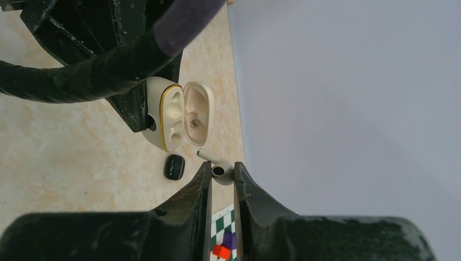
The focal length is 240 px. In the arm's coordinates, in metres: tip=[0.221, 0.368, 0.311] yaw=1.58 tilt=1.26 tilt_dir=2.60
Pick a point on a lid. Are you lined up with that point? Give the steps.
Lid: at (199, 98)
Going straight down, the gripper lands at: (34, 156)
Offset right in the picture ≈ -0.003 m
Offset up in the picture ≈ 0.044 m
Picture right, in the arm's axes = (cos(yaw), sin(yaw)) = (cos(1.58), sin(1.58)) = (-0.009, 1.000)
Picture up, in the arm's axes = (-sin(yaw), cos(yaw)) = (-1.000, -0.009)
Move = offset right × picture right + offset up × picture up = -0.003 × (-0.009, 1.000) + 0.044 × (-1.000, -0.009) = (-0.044, -0.003) m
Target = tip + move = (0.221, 0.368) + (-0.044, -0.003) = (0.177, 0.365) m
Length of the move = √((-0.044)² + (-0.003)²) = 0.044 m
Lined up (within 0.02 m)? 0.044 ≥ 0.02, so no
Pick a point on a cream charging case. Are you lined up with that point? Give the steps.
Cream charging case: at (181, 107)
Going straight down, the gripper lands at: (34, 156)
Offset right in the picture ≈ -0.011 m, ignoring height (the point only appears right of the landing spot because of the viewpoint)
Offset up in the picture ≈ 0.037 m
Picture right, in the arm's axes = (cos(yaw), sin(yaw)) = (cos(1.58), sin(1.58)) = (-0.009, 1.000)
Picture up, in the arm's axes = (-sin(yaw), cos(yaw)) = (-1.000, -0.009)
Move = offset right × picture right + offset up × picture up = -0.011 × (-0.009, 1.000) + 0.037 × (-1.000, -0.009) = (-0.037, -0.011) m
Target = tip + move = (0.221, 0.368) + (-0.037, -0.011) = (0.184, 0.357) m
Length of the move = √((-0.037)² + (-0.011)²) = 0.039 m
Lined up (within 0.02 m)? 0.039 ≥ 0.02, so no
